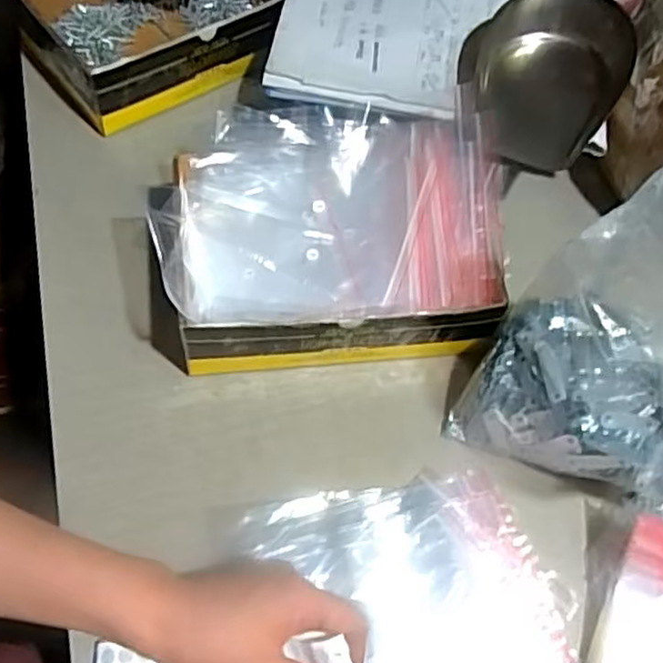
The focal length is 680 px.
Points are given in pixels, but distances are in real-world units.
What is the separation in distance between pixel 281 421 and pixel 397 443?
0.09 metres

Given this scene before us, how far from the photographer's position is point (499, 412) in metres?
0.52

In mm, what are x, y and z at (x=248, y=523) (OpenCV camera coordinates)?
(-60, 140, 493)

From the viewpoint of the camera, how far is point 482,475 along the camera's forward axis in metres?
0.53

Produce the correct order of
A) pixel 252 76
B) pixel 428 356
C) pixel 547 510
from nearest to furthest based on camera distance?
pixel 547 510 < pixel 428 356 < pixel 252 76

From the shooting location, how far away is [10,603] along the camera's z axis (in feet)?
1.22

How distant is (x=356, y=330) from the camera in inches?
20.50

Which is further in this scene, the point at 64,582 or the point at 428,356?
the point at 428,356

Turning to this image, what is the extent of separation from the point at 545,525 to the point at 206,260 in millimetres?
335

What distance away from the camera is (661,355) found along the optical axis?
0.52 meters

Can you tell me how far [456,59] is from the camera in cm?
66.5

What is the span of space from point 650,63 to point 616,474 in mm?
353

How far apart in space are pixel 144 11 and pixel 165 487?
542mm

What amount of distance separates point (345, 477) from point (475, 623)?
0.443 feet

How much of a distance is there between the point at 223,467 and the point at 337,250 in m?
0.20

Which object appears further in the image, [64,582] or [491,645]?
[491,645]

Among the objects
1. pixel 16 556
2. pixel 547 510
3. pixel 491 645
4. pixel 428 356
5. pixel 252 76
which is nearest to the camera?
pixel 16 556

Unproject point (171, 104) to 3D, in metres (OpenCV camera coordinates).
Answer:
(-0.163, -0.231, 0.696)

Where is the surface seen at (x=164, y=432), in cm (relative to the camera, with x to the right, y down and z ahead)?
(-13.0, 7.8, 52.3)

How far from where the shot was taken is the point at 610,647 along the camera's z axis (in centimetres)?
46.5

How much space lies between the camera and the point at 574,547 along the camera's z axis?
1.658ft

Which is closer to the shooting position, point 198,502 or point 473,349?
point 198,502

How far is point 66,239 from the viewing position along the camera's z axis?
24.08 inches
